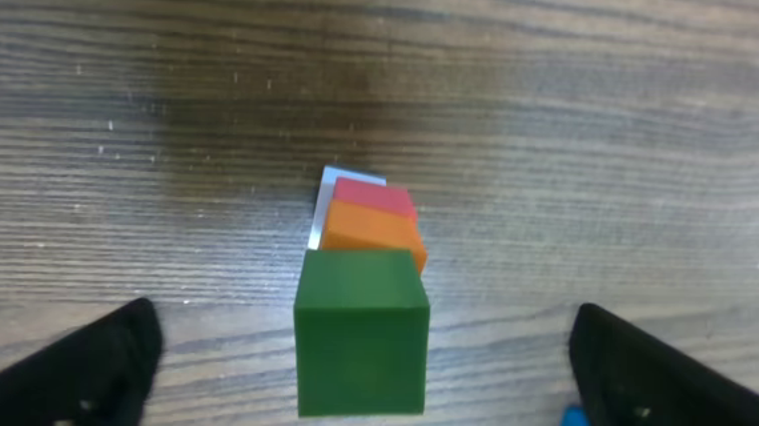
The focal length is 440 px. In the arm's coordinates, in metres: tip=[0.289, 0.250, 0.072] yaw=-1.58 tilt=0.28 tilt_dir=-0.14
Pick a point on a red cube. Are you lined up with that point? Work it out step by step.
Red cube: pixel (373, 191)
Spot straight below the gripper: (364, 324)
Gap right in the image ~ 0.004 m
Gap up in the image ~ 0.018 m
Image right, in the arm's axes = (cos(yaw), sin(yaw)) = (cos(-1.58), sin(-1.58)) = (-0.009, -1.000)
Image up, in the arm's axes = (-sin(yaw), cos(yaw)) = (1.000, -0.009)
Move = gap right * image right + gap up * image up = 0.004 * (-0.009, -1.000) + 0.018 * (1.000, -0.009) = (0.018, -0.004) m
Target = tip + move = (0.289, 0.250) + (0.018, -0.004) = (0.307, 0.246) m
Distance to move = sqrt(0.018**2 + (-0.004)**2) = 0.018 m
Lined up (within 0.02 m)? 0.018 < 0.02, so yes
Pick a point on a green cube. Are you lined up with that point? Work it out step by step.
Green cube: pixel (361, 332)
Spot straight below the gripper: (364, 324)
Gap right in the image ~ -0.001 m
Gap up in the image ~ 0.004 m
Image right, in the arm's axes = (cos(yaw), sin(yaw)) = (cos(-1.58), sin(-1.58)) = (-0.009, -1.000)
Image up, in the arm's axes = (-sin(yaw), cos(yaw)) = (1.000, -0.009)
Move = gap right * image right + gap up * image up = -0.001 * (-0.009, -1.000) + 0.004 * (1.000, -0.009) = (0.004, 0.001) m
Target = tip + move = (0.289, 0.250) + (0.004, 0.001) = (0.293, 0.251) m
Distance to move = sqrt(0.004**2 + 0.001**2) = 0.004 m
Lined up (within 0.02 m)? 0.004 < 0.02, so yes
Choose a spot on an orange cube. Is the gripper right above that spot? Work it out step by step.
Orange cube: pixel (368, 229)
Spot straight below the gripper: (364, 324)
Gap right in the image ~ 0.001 m
Gap up in the image ~ 0.015 m
Image right, in the arm's axes = (cos(yaw), sin(yaw)) = (cos(-1.58), sin(-1.58)) = (-0.009, -1.000)
Image up, in the arm's axes = (-sin(yaw), cos(yaw)) = (1.000, -0.009)
Move = gap right * image right + gap up * image up = 0.001 * (-0.009, -1.000) + 0.015 * (1.000, -0.009) = (0.015, -0.001) m
Target = tip + move = (0.289, 0.250) + (0.015, -0.001) = (0.304, 0.249) m
Distance to move = sqrt(0.015**2 + (-0.001)**2) = 0.015 m
Lined up (within 0.02 m)? 0.015 < 0.02, so yes
